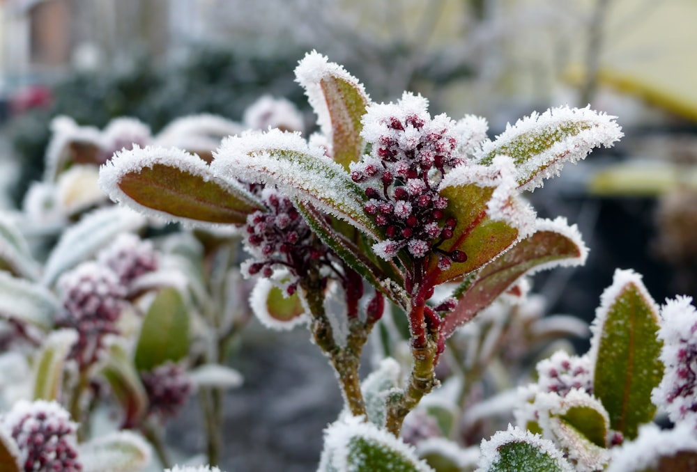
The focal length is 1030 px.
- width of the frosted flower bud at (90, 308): 1 inch
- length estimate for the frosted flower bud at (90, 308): 2 inches
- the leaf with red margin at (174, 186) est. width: 1 inch
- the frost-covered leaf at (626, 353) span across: 1 inch
